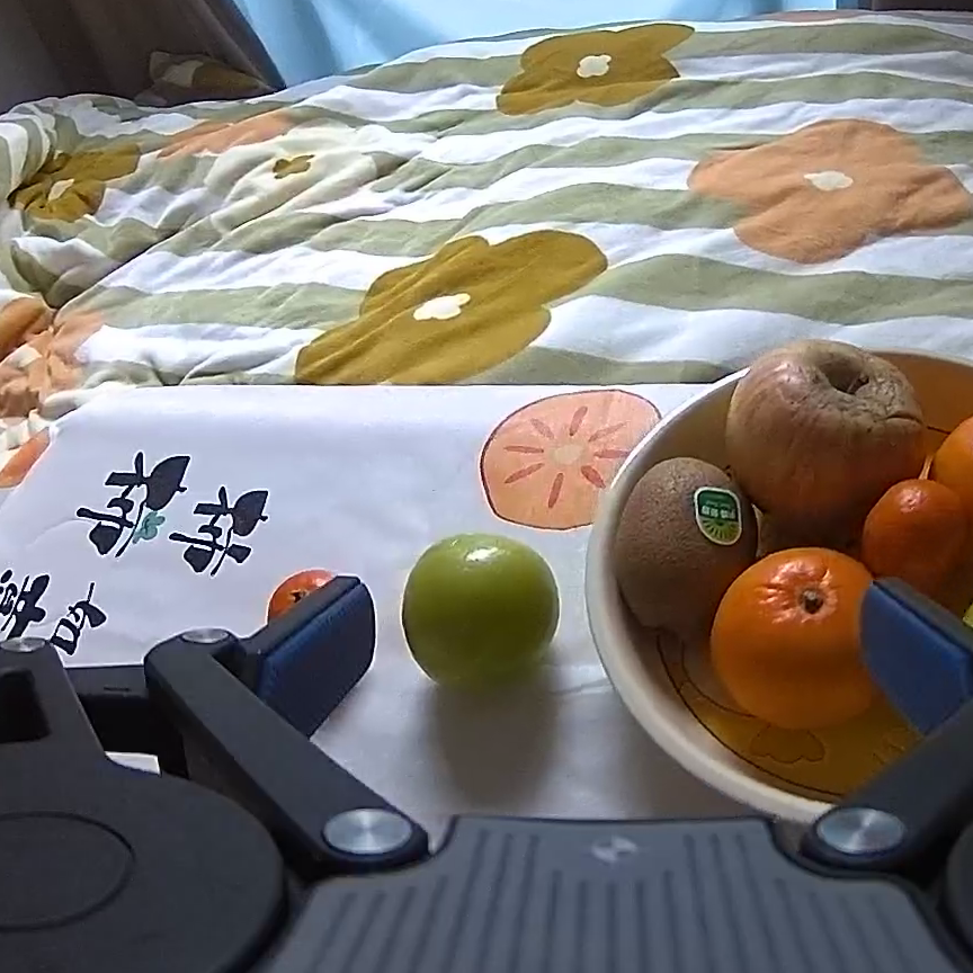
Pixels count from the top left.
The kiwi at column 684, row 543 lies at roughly 26.8 cm from the camera.
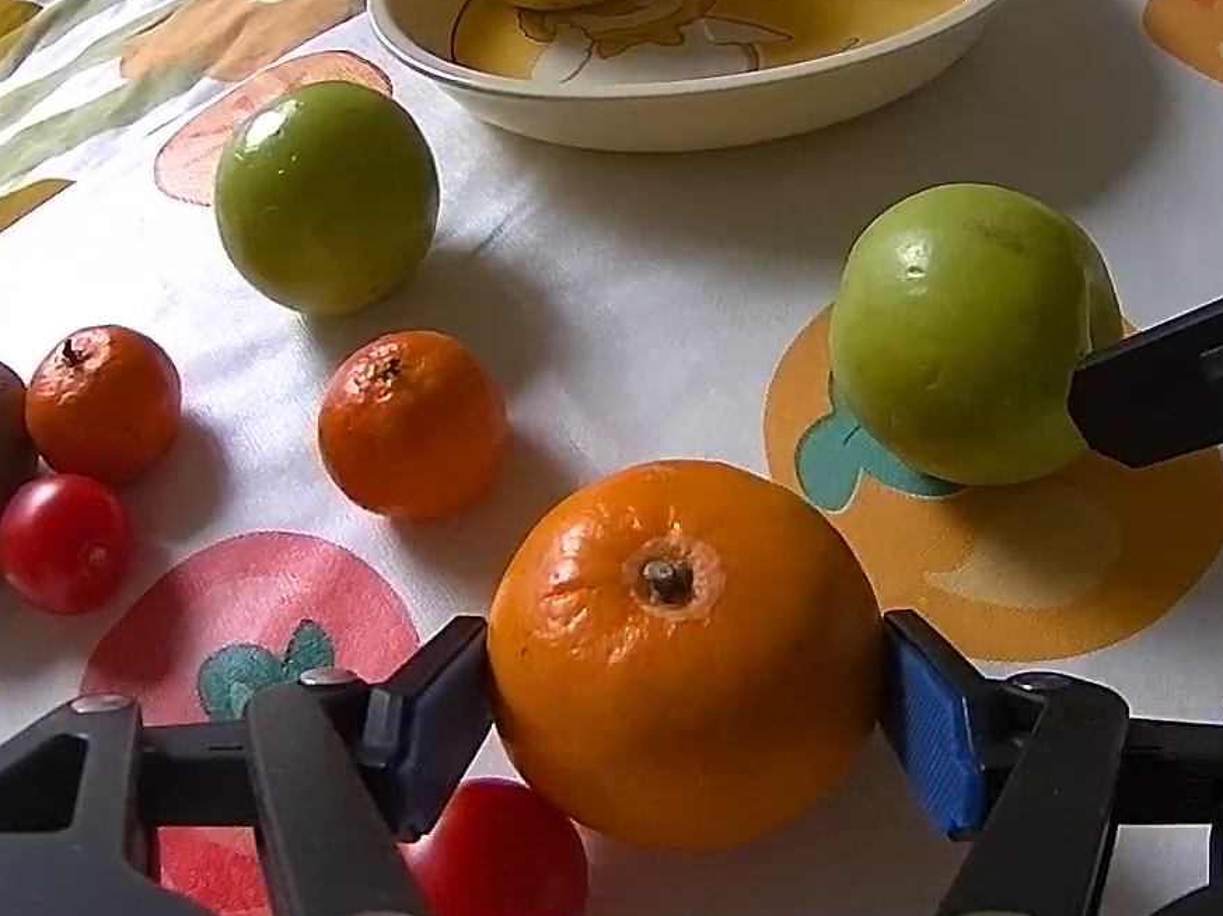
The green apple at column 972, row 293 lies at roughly 15.9 cm from the camera.
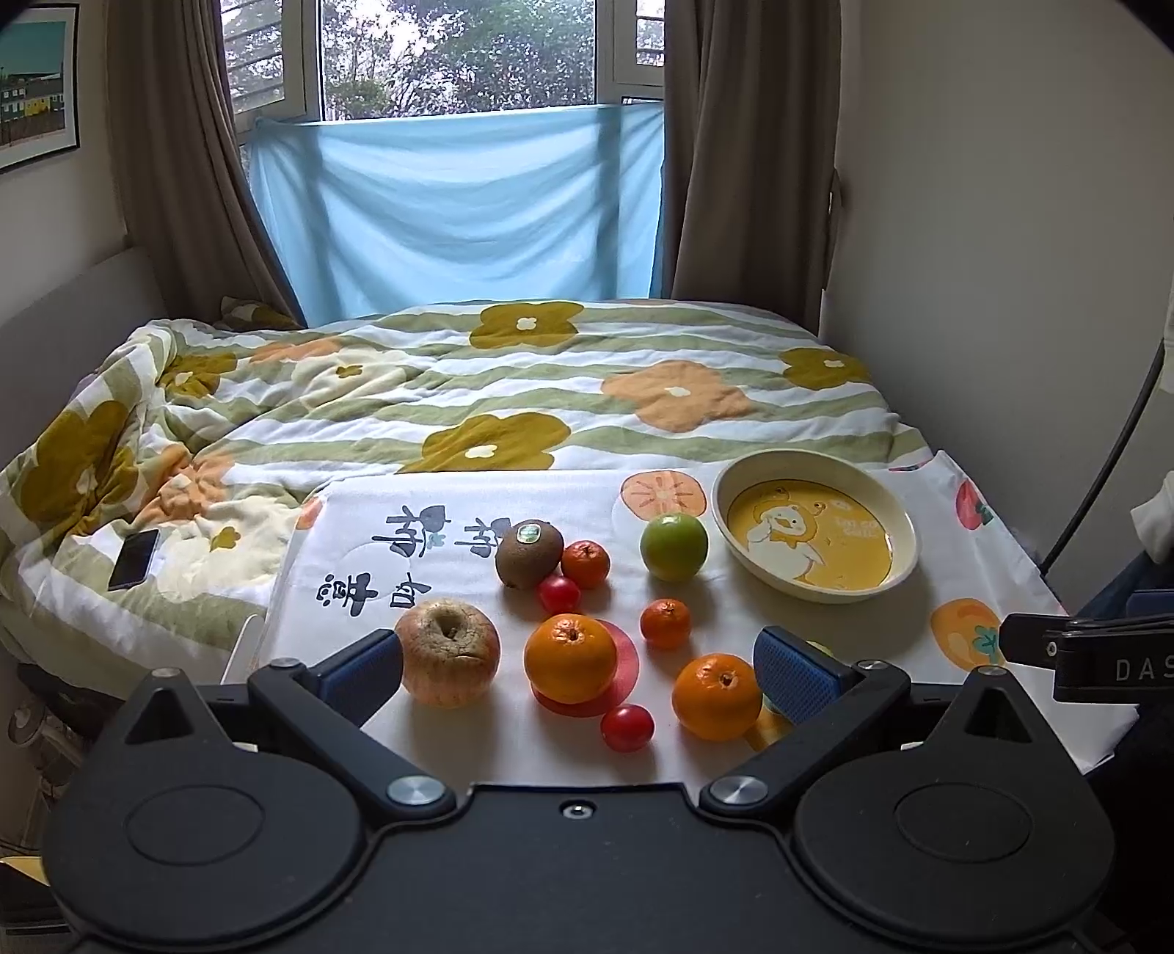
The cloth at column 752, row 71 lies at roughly 107.1 cm from the camera.
